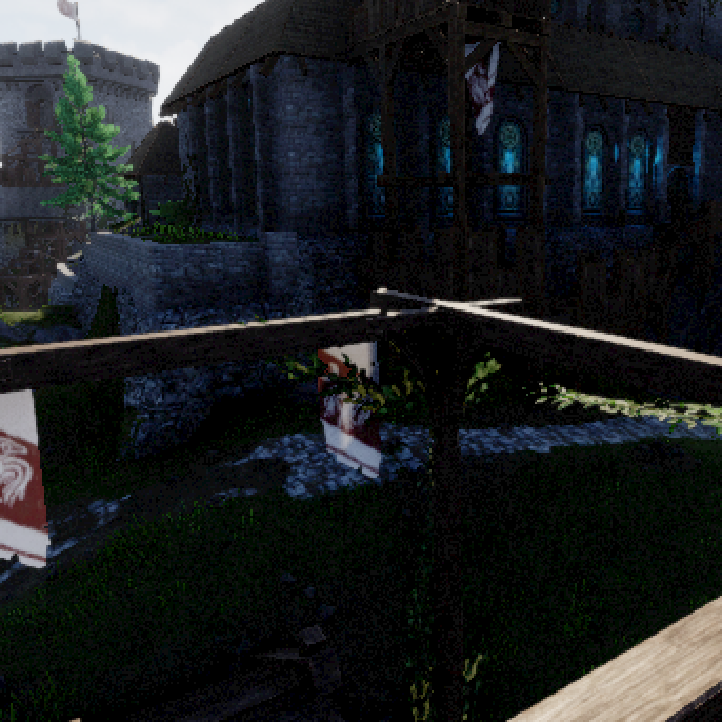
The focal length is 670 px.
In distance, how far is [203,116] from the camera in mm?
31154

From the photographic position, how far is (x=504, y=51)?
2619cm

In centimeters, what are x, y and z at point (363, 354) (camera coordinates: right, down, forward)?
(8, -11, 871)

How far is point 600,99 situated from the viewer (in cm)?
2809

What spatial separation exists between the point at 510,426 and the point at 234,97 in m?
16.8

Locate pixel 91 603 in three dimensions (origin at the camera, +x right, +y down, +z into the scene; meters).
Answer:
(-4.71, 4.32, 13.66)

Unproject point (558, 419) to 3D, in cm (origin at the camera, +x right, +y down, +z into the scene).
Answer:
(600, 174, 1967)

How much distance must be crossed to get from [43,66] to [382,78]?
191 feet

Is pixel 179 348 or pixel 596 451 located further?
pixel 596 451

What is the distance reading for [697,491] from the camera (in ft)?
56.4

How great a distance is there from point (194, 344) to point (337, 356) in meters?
1.98

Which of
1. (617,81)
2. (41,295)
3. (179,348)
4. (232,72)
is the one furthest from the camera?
(41,295)

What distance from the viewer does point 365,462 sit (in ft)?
29.6

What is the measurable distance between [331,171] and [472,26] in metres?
7.95

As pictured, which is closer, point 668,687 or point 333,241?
point 668,687

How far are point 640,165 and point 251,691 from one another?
95.5 ft

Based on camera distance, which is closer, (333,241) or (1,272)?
(333,241)

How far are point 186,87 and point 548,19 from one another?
1983cm

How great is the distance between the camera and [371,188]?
80.5ft

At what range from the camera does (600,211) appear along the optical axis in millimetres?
29875

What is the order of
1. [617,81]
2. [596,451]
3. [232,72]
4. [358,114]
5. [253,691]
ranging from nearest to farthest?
[253,691] < [596,451] < [358,114] < [232,72] < [617,81]

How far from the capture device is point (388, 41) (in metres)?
19.9

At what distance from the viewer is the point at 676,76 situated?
1224 inches
